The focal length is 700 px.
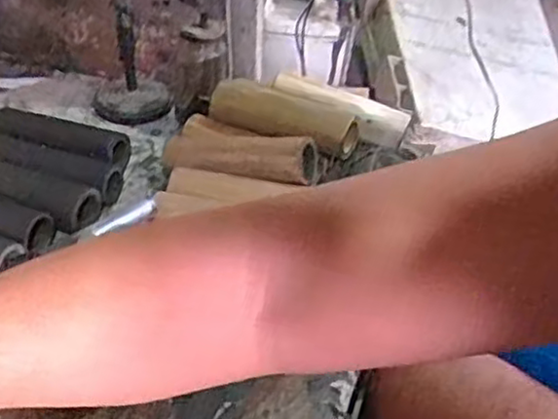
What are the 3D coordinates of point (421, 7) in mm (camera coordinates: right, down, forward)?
(259, -373, 1350)

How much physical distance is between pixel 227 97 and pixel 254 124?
46 mm

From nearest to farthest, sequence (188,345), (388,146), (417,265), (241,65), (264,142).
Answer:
(417,265)
(188,345)
(264,142)
(388,146)
(241,65)

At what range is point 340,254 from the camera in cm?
30.1

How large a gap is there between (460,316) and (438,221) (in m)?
0.042

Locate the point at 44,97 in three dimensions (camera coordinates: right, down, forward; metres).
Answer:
(-0.340, -0.162, 0.994)

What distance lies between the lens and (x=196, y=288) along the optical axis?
314mm

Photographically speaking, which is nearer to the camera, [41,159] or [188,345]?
[188,345]

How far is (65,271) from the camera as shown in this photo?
320 millimetres

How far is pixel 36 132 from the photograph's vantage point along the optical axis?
0.838m

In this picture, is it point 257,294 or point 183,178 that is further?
point 183,178

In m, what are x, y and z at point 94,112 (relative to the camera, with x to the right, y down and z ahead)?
(-0.255, -0.135, 0.958)

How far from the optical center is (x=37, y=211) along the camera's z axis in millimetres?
735

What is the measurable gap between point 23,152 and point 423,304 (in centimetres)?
63.0

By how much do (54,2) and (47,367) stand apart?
80.4 centimetres

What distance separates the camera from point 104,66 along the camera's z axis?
103.0 centimetres

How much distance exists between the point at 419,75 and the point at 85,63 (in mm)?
555

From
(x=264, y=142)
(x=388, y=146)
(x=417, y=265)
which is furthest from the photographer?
(x=388, y=146)

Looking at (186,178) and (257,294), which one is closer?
(257,294)

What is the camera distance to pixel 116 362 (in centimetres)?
32.4

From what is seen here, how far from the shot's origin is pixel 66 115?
37.89 inches

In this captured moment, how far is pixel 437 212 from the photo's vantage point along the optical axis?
0.935 feet

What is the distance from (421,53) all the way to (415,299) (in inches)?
40.92
